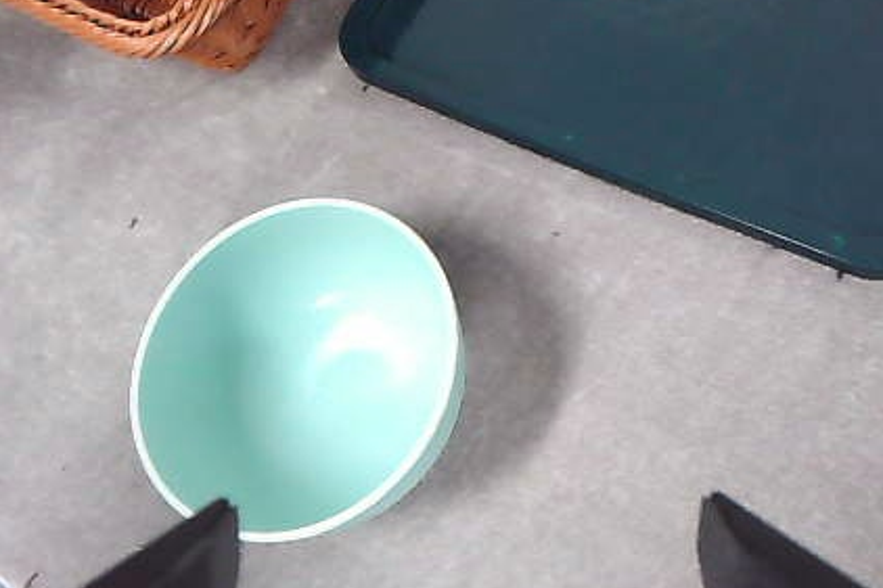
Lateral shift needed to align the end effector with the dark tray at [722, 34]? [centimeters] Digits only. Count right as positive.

10

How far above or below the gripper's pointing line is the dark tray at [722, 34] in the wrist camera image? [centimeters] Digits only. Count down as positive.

-4

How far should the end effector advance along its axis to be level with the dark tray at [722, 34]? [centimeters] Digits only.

28

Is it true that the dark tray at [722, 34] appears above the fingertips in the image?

yes

